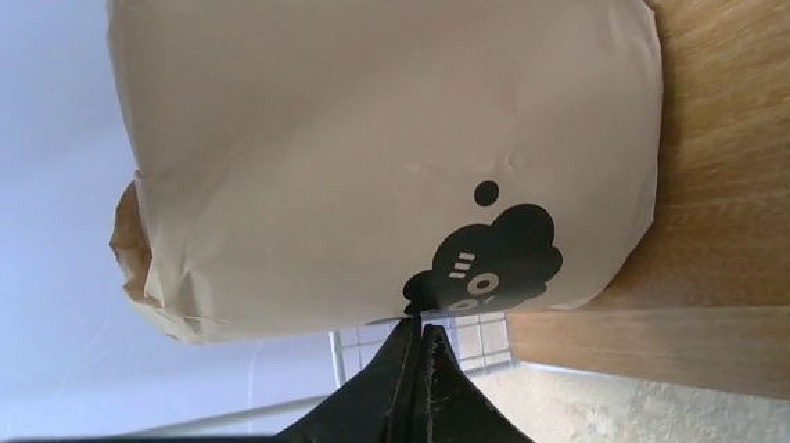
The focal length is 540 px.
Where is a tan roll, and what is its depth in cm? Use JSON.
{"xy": [374, 126], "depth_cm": 10.4}
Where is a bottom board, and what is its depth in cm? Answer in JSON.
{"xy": [776, 112], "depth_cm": 10.7}
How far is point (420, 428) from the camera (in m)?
0.076
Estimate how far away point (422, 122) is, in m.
0.107
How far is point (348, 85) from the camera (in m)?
0.101
